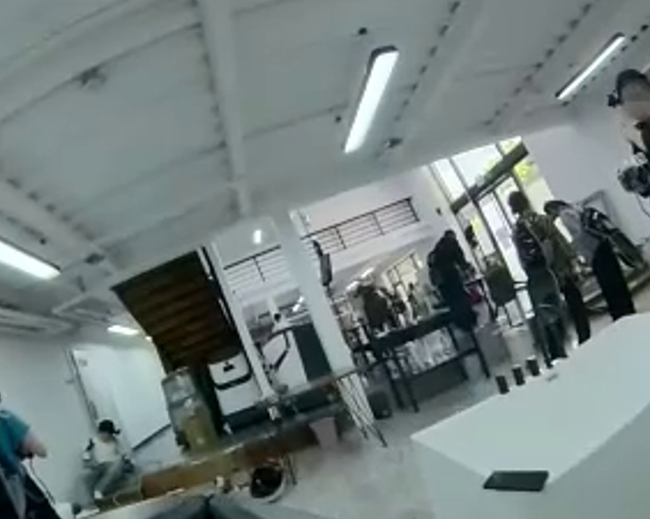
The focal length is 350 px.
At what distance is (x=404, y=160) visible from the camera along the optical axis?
4509 millimetres

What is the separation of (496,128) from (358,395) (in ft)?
13.12

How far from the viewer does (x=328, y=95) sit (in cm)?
290.8

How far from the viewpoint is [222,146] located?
281.8 cm

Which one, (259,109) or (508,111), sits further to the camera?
(508,111)

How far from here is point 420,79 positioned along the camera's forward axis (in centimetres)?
323.0

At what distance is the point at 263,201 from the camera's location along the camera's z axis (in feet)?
13.26

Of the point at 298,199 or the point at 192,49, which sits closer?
the point at 192,49

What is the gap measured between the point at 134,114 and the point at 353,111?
5.326 feet

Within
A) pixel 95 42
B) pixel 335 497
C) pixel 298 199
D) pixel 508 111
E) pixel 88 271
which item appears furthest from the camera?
pixel 508 111

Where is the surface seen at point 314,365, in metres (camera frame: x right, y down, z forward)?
(-0.085, 1.215, 3.964)

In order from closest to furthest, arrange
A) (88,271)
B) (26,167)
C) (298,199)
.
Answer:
(26,167), (88,271), (298,199)

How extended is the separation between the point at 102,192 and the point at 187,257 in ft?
5.99

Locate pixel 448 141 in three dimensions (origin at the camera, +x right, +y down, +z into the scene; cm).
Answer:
(160.3, -150.0, 461.5)

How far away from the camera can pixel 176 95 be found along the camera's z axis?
2070 mm

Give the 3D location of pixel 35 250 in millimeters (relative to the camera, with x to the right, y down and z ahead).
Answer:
(-2502, -182, 2398)

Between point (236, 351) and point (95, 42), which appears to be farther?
point (236, 351)

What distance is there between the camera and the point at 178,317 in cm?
459.7

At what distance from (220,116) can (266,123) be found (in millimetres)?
486

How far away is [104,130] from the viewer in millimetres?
1952

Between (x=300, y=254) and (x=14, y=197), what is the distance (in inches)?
114.98

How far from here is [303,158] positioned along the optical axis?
11.984 feet

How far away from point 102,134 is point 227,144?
98.6 centimetres
